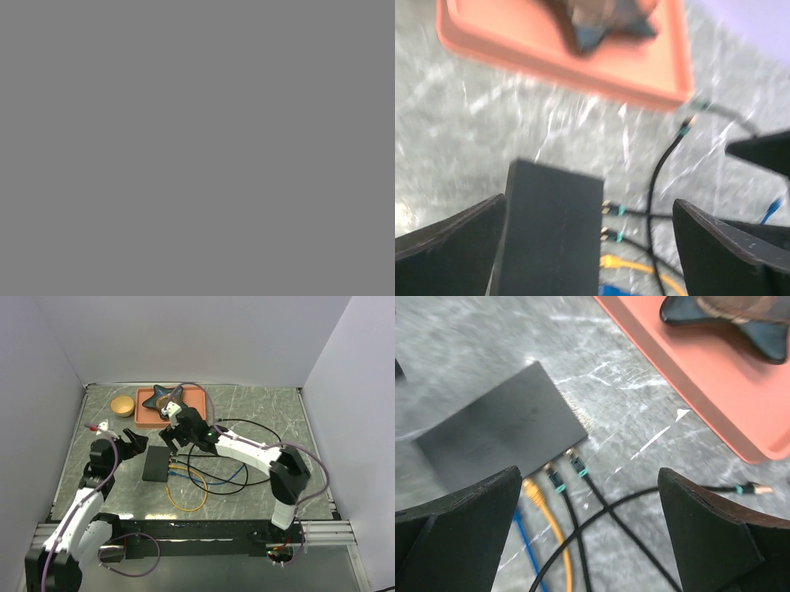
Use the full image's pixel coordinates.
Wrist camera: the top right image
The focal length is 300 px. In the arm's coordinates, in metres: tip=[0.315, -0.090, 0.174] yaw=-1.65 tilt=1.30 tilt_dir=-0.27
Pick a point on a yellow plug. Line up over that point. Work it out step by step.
Yellow plug: pixel (612, 263)
Going straight down, the gripper lands at: (497, 236)
Gap right in the picture: about 0.122 m
Gap up in the picture: about -0.017 m
Picture right, in the arm's axes = (cos(yaw), sin(yaw)) = (cos(-1.65), sin(-1.65)) = (-0.079, -0.997)
Picture up, in the arm's axes = (-sin(yaw), cos(yaw)) = (0.997, -0.079)
Move = gap right * picture right + gap up * picture up = 0.122 * (-0.079, -0.997) + (-0.017) * (0.997, -0.079) = (-0.027, -0.120) m
New position = tip + move = (0.315, -0.090) + (-0.027, -0.120) = (0.288, -0.210) m
Distance to move = sqrt((-0.027)^2 + (-0.120)^2) = 0.123 m
Lined up before moving (within 0.02 m)? 0.123 >= 0.02, so no
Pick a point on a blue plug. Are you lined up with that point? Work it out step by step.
Blue plug: pixel (615, 291)
Going straight down, the gripper lands at: (497, 236)
Gap right in the picture: about 0.126 m
Gap up in the picture: about -0.047 m
Picture right, in the arm's axes = (cos(yaw), sin(yaw)) = (cos(-1.65), sin(-1.65)) = (-0.079, -0.997)
Picture up, in the arm's axes = (-sin(yaw), cos(yaw)) = (0.997, -0.079)
Move = gap right * picture right + gap up * picture up = 0.126 * (-0.079, -0.997) + (-0.047) * (0.997, -0.079) = (-0.057, -0.122) m
New position = tip + move = (0.315, -0.090) + (-0.057, -0.122) = (0.258, -0.212) m
Distance to move = sqrt((-0.057)^2 + (-0.122)^2) = 0.135 m
Lined up (within 0.02 m)? 0.135 >= 0.02, so no
